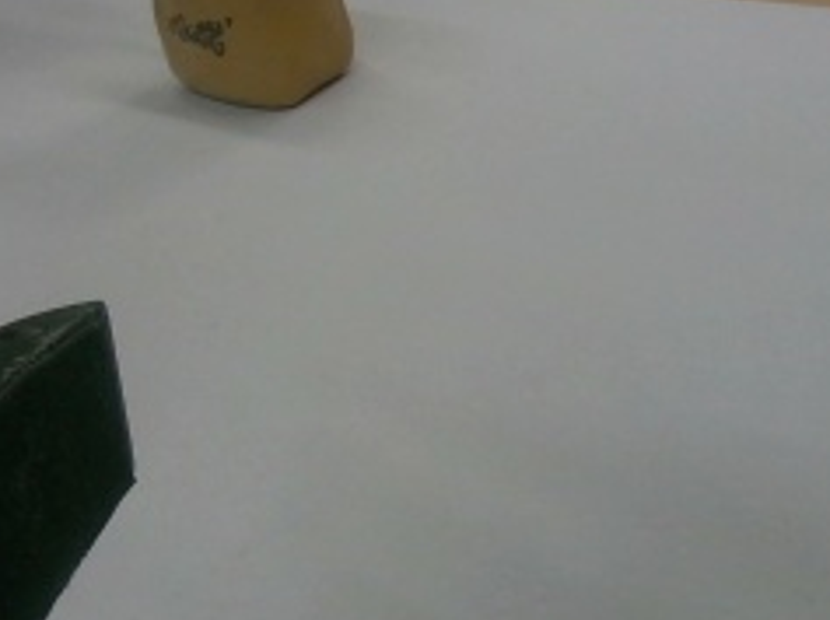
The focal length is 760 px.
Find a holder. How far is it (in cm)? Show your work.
Pixel: (246, 22)
Opposite edges: (155, 19), (348, 19)
Size in the image = 348 - 155 = 193 px
Real size ≈ 8.1 cm
Depth = focal length · real size / size in the image = 760 · 8.1 / 193 = 31.9 cm
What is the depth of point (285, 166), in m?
0.29
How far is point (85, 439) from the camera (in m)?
0.08
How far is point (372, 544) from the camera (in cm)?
16.4
